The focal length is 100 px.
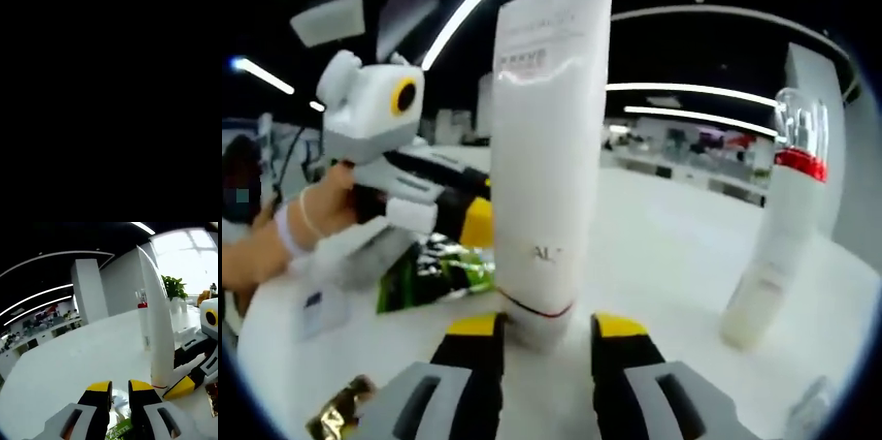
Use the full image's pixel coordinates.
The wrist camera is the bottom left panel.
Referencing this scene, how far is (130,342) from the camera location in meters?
0.336

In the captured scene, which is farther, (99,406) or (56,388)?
(56,388)

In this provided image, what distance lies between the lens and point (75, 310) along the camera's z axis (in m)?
5.032

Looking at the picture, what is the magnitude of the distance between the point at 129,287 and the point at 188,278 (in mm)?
1833

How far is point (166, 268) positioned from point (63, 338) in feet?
8.320

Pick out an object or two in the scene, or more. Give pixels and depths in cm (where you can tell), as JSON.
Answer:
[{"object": "green sachet", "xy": [120, 431]}, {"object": "table", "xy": [72, 358], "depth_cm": 31.6}, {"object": "potted plant", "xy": [175, 288], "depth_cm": 63.6}]

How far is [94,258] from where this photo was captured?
2501 mm

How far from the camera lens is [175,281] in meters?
0.642

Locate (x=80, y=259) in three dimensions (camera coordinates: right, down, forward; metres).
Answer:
(-0.926, -2.207, 2.274)

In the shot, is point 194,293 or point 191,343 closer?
point 191,343

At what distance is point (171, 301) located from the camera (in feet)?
2.184

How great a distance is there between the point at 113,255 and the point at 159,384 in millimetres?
3689

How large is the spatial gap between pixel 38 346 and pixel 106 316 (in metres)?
2.450

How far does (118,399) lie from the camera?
0.129 m

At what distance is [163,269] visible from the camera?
173.4cm

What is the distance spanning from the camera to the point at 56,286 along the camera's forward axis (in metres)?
3.758

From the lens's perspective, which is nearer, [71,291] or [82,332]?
[82,332]

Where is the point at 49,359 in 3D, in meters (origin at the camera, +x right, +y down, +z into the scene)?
(-0.272, 0.121, 0.360)
